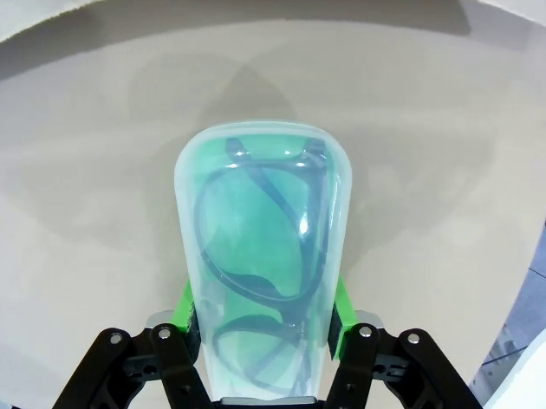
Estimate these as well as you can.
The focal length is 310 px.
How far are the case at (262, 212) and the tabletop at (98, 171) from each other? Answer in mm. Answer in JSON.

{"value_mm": 82}

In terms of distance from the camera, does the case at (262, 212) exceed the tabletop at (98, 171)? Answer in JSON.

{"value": false}

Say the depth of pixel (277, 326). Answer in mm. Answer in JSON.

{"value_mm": 117}

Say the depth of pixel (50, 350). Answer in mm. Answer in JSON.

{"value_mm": 183}

